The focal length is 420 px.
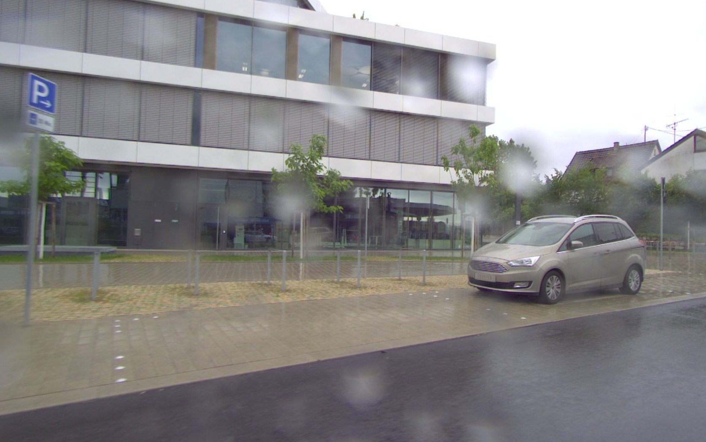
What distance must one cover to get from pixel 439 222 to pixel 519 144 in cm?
1729

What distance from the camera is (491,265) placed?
8.14 metres

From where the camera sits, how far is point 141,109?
2244 cm

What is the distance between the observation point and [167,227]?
2357cm

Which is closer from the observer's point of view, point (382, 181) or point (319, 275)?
point (319, 275)

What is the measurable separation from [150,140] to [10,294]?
16542 mm

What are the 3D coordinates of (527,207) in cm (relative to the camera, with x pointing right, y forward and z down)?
(1818, 4338, -134)

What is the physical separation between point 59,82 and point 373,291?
6.10 metres

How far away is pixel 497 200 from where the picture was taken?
61461 millimetres

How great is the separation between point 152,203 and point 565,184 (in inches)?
1508

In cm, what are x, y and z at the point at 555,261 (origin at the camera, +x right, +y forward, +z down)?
(385, 789, 74)

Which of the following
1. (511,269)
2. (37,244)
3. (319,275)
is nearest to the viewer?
(511,269)

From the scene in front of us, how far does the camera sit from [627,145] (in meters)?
50.7

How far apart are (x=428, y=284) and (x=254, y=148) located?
1691 centimetres

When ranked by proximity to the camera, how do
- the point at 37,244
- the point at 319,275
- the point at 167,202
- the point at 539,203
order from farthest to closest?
the point at 539,203 > the point at 167,202 > the point at 37,244 > the point at 319,275

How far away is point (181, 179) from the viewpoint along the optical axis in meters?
23.8

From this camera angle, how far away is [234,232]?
80.2ft

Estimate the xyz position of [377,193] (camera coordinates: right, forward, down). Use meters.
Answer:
(2.09, 36.30, -2.33)

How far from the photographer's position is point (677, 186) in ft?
101

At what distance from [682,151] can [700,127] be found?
2.25 m

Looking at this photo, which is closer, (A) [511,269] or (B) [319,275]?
(A) [511,269]

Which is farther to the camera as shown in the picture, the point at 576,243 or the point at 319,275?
the point at 319,275

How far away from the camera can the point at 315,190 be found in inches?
637
